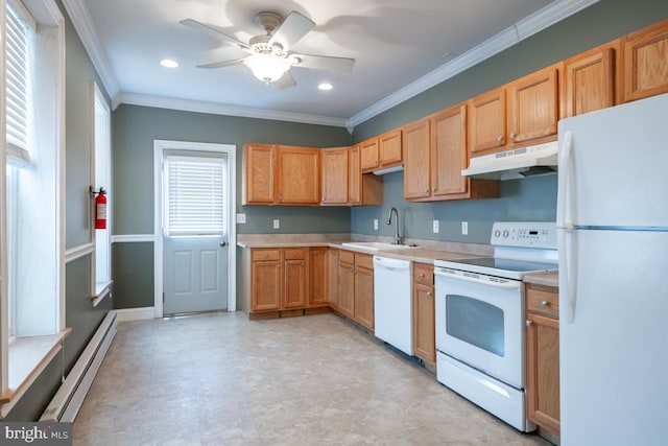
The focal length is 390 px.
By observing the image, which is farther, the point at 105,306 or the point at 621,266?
the point at 105,306

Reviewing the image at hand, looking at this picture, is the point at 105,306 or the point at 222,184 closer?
the point at 105,306

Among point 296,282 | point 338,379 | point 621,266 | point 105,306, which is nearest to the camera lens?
point 621,266

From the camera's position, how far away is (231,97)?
15.1 ft

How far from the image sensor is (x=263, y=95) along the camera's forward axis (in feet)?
14.9

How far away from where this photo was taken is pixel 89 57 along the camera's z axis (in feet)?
10.3

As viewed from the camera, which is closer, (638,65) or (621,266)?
(621,266)

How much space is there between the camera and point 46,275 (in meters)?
2.13

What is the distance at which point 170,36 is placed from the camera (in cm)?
309

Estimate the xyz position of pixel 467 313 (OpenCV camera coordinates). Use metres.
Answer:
(0.88, 0.60, 2.55)

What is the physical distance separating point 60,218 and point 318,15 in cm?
213

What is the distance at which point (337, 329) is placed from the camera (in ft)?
13.9

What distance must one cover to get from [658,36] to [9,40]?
3.08 meters

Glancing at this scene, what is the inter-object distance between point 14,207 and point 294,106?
345 cm

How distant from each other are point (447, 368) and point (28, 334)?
257cm

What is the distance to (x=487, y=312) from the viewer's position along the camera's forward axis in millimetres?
2371

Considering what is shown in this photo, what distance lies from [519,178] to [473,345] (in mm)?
1291

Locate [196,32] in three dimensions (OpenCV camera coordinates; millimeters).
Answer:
(-1074, -1486, 3029)

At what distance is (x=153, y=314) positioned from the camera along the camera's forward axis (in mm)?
4672

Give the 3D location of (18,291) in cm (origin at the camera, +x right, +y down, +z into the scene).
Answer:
(-171, 37, 210)

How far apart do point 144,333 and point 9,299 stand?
7.09 feet

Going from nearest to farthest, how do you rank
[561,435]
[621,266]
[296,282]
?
[621,266]
[561,435]
[296,282]

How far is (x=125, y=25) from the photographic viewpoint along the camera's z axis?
9.63 ft
